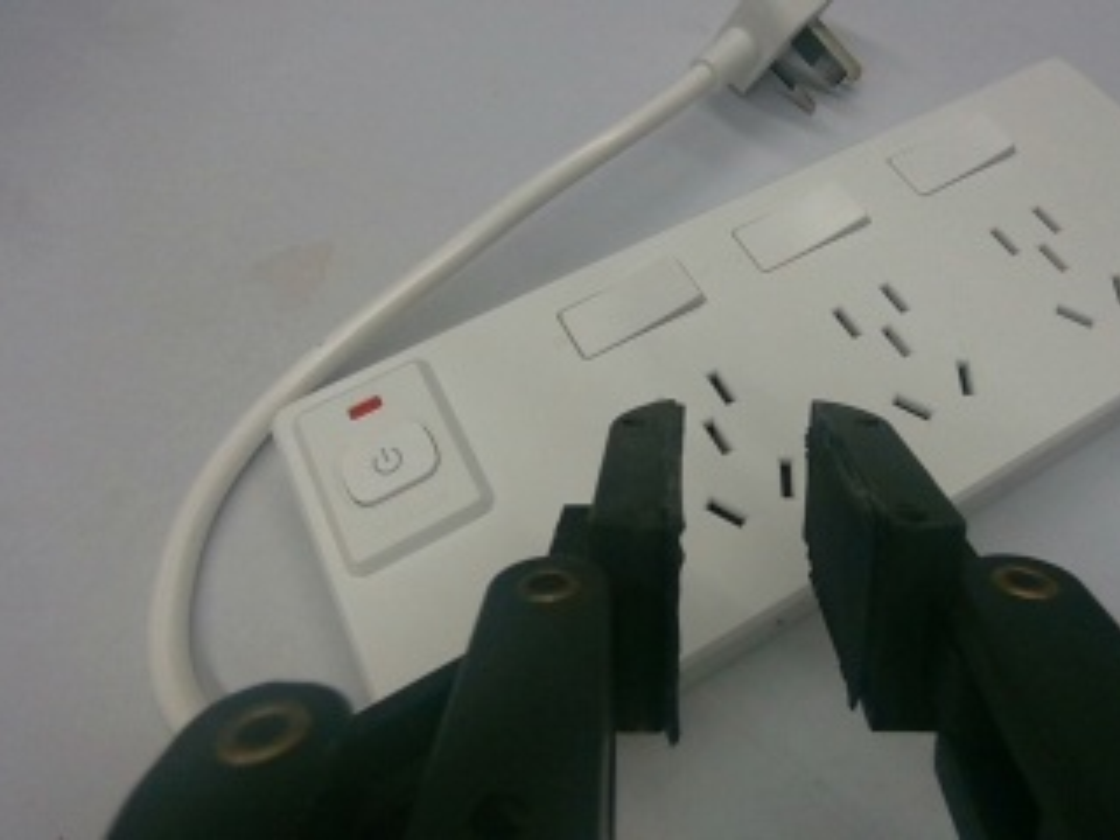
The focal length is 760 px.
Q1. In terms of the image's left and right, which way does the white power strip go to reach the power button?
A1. left

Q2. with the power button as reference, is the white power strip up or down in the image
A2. up

